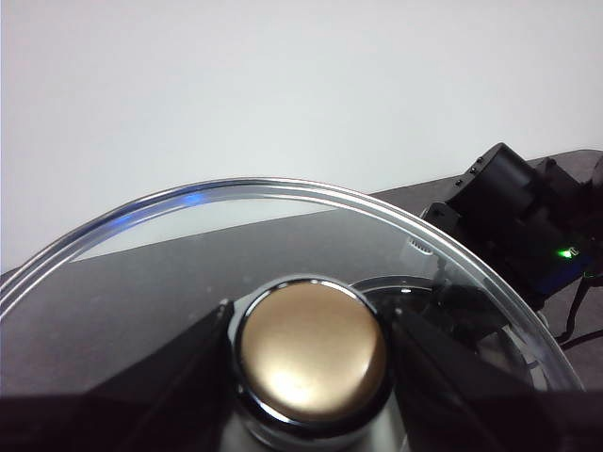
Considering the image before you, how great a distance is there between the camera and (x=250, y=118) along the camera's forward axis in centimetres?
79.9

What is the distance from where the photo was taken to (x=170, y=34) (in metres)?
0.696

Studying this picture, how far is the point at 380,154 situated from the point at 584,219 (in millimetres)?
678

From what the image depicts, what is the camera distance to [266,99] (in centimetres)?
79.2

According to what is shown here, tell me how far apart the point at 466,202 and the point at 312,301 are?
8.74 inches

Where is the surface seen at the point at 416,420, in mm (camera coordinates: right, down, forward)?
(25, 45, 99)

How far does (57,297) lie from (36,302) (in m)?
0.033

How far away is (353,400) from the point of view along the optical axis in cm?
10.0

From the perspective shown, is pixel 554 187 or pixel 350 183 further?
pixel 350 183

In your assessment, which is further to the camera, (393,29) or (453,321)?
(393,29)

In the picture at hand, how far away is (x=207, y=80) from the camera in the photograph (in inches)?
29.33

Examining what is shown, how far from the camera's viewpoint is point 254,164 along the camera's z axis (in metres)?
0.846

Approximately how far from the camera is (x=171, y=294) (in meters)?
0.712

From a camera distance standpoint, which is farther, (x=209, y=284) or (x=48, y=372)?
(x=209, y=284)

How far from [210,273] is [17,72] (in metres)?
0.432

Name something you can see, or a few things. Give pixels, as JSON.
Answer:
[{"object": "glass lid", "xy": [284, 221]}]

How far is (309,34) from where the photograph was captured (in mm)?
762

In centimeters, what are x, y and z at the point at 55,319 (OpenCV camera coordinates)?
(-39.9, 14.7, 67.7)
